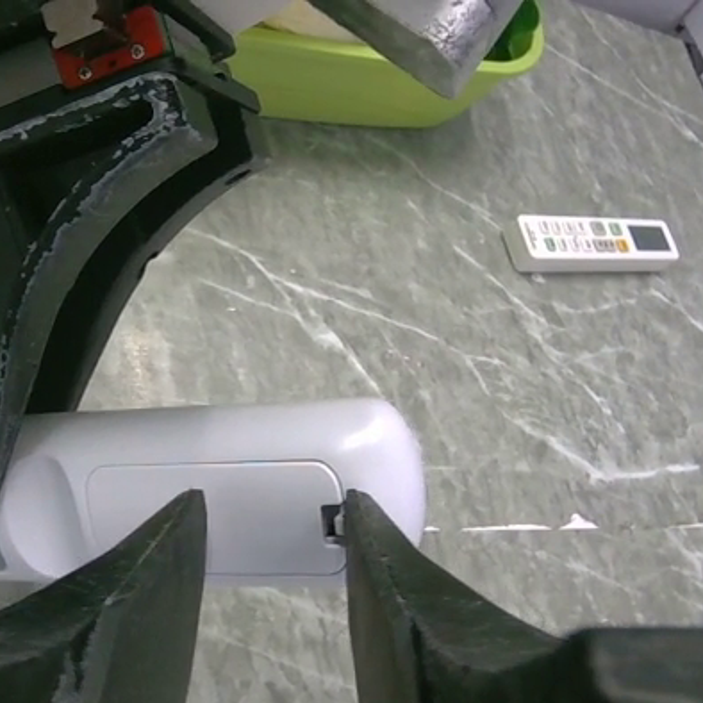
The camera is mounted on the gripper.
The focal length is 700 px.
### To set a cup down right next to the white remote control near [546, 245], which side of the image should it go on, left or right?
right

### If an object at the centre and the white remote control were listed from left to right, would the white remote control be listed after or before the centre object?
after

